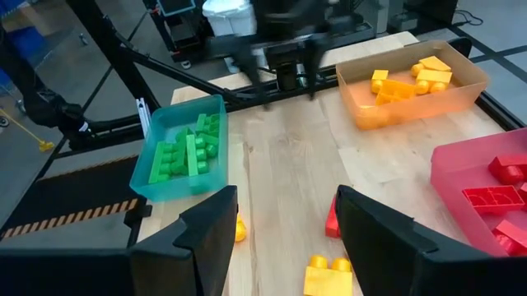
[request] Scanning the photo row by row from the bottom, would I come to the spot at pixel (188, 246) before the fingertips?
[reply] yes
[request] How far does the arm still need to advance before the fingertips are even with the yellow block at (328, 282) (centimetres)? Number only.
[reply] 17.6
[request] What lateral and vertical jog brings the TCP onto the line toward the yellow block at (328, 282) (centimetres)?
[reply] 7.5 to the right, 23.7 down
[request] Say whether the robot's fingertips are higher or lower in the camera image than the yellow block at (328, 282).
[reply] higher
